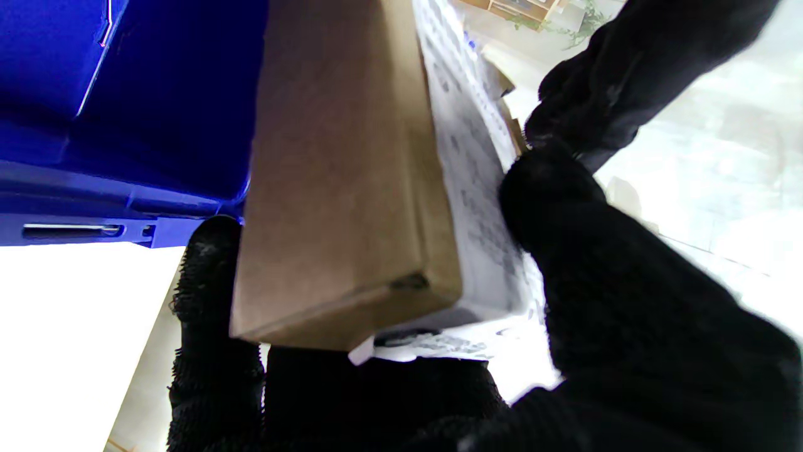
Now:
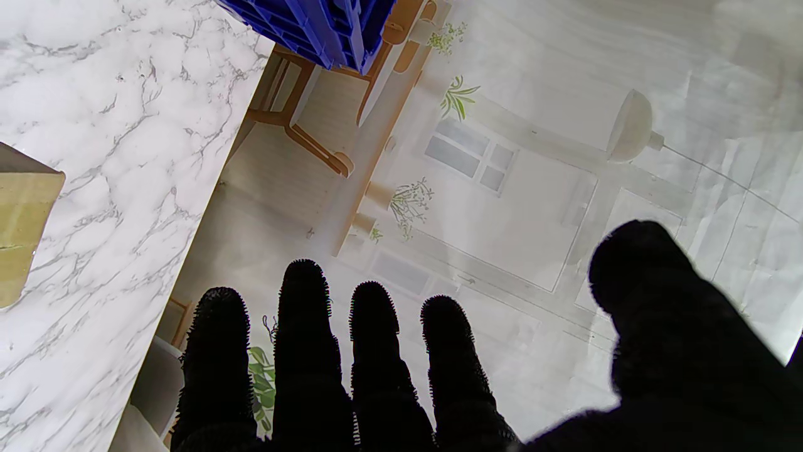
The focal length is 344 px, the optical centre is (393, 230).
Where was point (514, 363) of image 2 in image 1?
out of view
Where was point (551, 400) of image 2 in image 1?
out of view
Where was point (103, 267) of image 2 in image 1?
out of view
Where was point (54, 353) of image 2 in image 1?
out of view
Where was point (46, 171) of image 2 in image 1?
out of view
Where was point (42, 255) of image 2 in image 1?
out of view
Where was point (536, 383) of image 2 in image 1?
out of view
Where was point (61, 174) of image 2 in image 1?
out of view
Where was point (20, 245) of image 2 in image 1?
out of view
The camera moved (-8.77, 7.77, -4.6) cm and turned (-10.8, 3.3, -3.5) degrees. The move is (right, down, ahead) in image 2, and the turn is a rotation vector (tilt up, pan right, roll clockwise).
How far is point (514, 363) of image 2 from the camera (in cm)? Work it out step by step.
In image 1: out of view, so can't triangulate
Depth by eye ≈ 57.2 cm
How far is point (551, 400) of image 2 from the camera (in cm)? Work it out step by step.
In image 1: out of view, so can't triangulate
Depth by eye ≈ 57.3 cm
